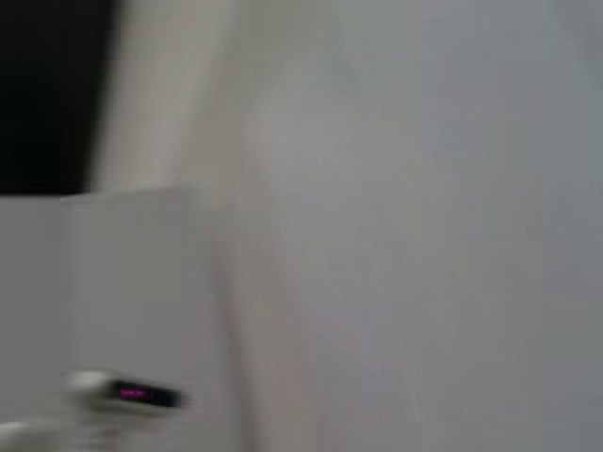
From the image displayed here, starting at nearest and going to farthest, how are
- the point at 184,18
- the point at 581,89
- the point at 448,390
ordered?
the point at 581,89, the point at 448,390, the point at 184,18

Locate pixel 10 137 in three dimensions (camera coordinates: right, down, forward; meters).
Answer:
(-1.599, -0.496, 3.103)

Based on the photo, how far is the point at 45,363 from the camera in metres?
1.429

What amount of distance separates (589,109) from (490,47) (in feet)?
0.425

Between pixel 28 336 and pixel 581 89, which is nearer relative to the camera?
pixel 581 89

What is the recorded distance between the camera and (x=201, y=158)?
129.6cm

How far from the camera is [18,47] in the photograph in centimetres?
250.2

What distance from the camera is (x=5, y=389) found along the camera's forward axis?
138.6cm

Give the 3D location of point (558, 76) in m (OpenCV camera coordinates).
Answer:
(0.222, -0.135, 0.511)

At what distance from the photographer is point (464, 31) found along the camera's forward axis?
600 mm

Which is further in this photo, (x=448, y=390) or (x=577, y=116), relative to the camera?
(x=448, y=390)

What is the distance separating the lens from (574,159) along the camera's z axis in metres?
0.501

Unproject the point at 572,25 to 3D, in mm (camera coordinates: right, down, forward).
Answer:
(229, -176, 499)

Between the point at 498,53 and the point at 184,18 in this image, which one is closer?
the point at 498,53

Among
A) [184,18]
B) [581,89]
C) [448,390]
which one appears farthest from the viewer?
[184,18]

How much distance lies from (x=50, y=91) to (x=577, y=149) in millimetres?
2651

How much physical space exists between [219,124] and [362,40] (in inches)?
19.79

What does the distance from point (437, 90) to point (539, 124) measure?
0.482ft

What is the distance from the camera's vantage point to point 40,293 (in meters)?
1.477

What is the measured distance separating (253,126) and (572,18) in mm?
638

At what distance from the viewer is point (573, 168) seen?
503 millimetres

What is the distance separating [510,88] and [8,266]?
53.42 inches

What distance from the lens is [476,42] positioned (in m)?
0.587
